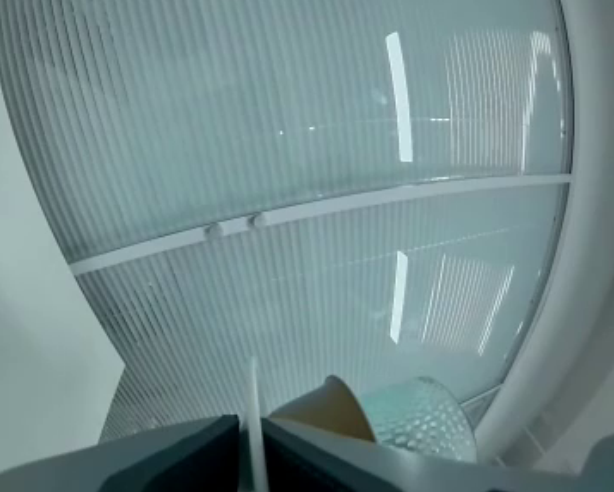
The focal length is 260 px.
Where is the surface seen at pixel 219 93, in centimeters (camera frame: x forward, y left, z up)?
(49.0, 16.3, 31.8)

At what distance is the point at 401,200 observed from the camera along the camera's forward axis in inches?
27.62

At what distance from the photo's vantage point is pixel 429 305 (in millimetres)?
865

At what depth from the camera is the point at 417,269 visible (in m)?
0.794

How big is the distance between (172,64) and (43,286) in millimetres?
500

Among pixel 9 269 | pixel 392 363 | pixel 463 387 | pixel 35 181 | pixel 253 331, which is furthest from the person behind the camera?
pixel 463 387

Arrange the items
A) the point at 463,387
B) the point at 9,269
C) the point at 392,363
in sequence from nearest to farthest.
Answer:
1. the point at 9,269
2. the point at 392,363
3. the point at 463,387

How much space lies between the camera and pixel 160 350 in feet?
2.024

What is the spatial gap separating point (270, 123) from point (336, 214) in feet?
0.847

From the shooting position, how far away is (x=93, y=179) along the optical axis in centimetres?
45.0

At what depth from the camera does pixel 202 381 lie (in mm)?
693

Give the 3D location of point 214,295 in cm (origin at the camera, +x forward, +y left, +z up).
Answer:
(62.0, 23.4, -12.1)

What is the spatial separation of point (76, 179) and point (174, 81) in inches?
11.74

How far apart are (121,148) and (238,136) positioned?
249 mm

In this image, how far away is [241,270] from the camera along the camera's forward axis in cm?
62.4

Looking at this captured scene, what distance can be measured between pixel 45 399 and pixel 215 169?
552mm

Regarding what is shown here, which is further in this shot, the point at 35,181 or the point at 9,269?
the point at 35,181

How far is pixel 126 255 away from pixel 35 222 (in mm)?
206

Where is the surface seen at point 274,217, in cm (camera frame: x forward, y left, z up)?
(58.1, 7.1, 6.4)

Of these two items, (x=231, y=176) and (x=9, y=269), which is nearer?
(x=9, y=269)

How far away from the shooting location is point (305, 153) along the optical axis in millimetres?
586

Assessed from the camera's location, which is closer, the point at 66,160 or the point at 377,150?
the point at 66,160

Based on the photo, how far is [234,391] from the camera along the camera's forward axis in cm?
74.3
